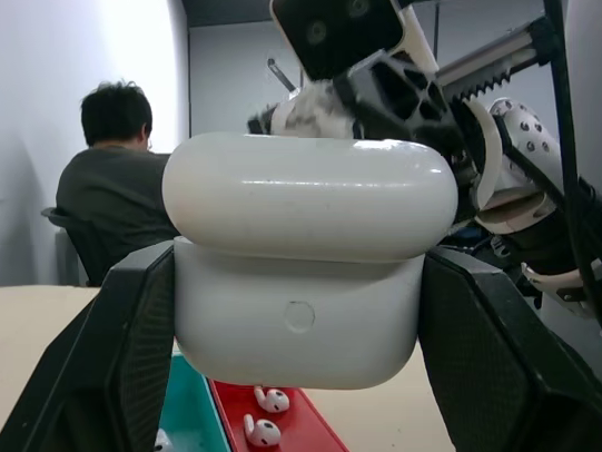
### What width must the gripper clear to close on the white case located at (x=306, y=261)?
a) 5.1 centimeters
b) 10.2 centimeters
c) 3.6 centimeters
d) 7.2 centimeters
a) 5.1 centimeters

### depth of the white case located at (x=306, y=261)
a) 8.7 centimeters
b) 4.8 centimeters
a) 8.7 centimeters

